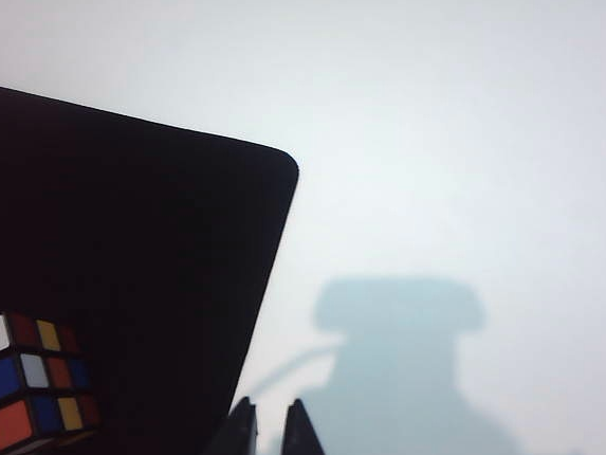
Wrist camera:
Is the point at x=62, y=126 nearer to the point the photo was taken from than the point at x=264, y=449?
=> No
Range to the point at x=48, y=104? Answer in a sentence.
=> The range from the camera to the point at x=48, y=104 is 0.312 m.
Estimate the extra distance from the camera to the point at x=430, y=20 compared with the point at x=581, y=214. Answer in a sentence.
=> The point at x=430, y=20 is more remote from the camera than the point at x=581, y=214 by 0.049 m.
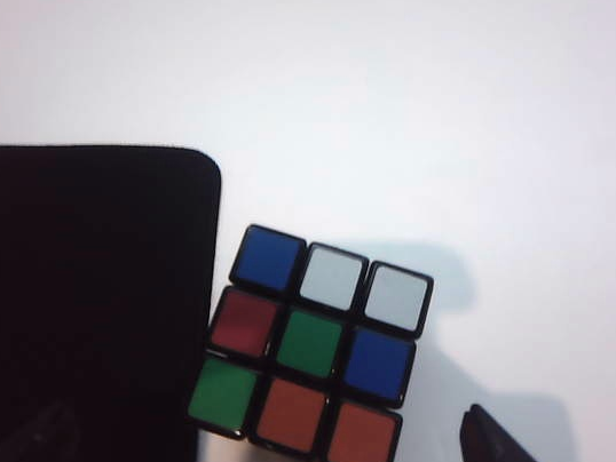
Is the point at x=36, y=72 nearer to the point the photo was taken from than the point at x=282, y=244?
=> No
Range to the point at x=121, y=347? Answer in a sentence.
=> The range from the camera to the point at x=121, y=347 is 0.198 m.
Estimate the extra distance from the camera to the point at x=318, y=79 compared with the point at x=606, y=421. Answer in a sentence.
=> The point at x=318, y=79 is more remote from the camera than the point at x=606, y=421 by 0.042 m.
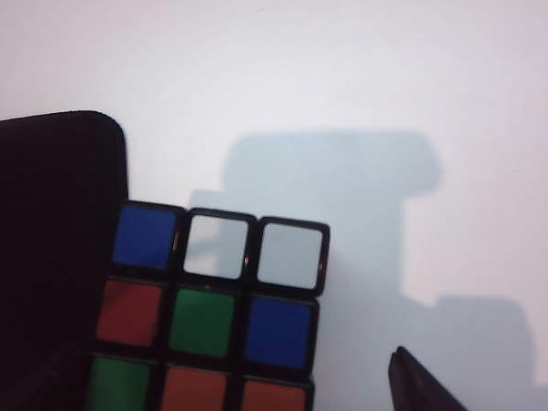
Range to the point at x=297, y=64? Answer in a sentence.
=> The range from the camera to the point at x=297, y=64 is 0.173 m.
